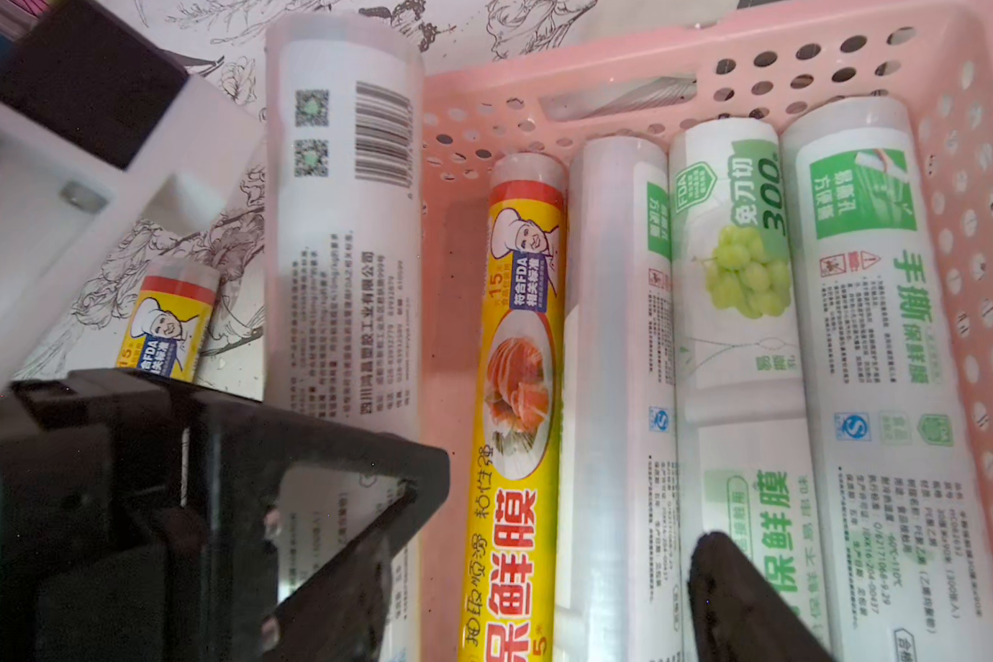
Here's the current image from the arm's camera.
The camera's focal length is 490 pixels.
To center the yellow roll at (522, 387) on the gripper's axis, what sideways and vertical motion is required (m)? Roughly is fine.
The sideways and vertical offset from the gripper's axis to the yellow roll at (522, 387) is 0.01 m to the left and 0.04 m down.
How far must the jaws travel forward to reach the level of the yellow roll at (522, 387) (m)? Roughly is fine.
The yellow roll at (522, 387): 0.11 m.
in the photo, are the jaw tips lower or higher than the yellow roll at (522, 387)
The jaw tips are lower in the photo.
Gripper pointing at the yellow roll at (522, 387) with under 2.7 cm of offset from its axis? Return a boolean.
false
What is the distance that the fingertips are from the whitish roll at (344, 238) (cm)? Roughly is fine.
9 cm away.
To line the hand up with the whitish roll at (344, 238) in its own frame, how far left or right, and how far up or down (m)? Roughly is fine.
Go 0.05 m to the left and 0.04 m up.
